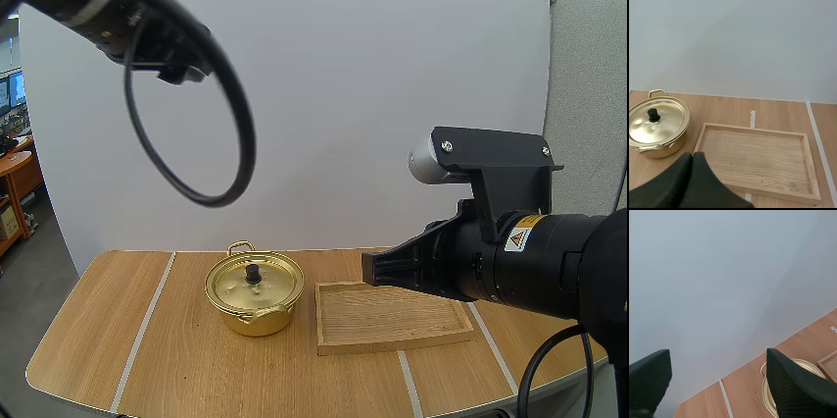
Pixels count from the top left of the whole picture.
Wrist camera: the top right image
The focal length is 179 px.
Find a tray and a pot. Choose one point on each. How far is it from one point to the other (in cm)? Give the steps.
Tray: pixel (757, 161), depth ≈ 40.6 cm
Pot: pixel (654, 126), depth ≈ 41.6 cm
Difference across the image ≈ 25.1 cm
Depth difference = 41.6 - 40.6 = 1.0 cm
Distance = sqrt(difference across the image^2 + depth difference^2) = sqrt(25.1^2 + 1.0^2) = 25.1 cm
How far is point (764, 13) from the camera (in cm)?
40.7
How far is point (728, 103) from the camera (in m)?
0.575
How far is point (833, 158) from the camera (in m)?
0.405
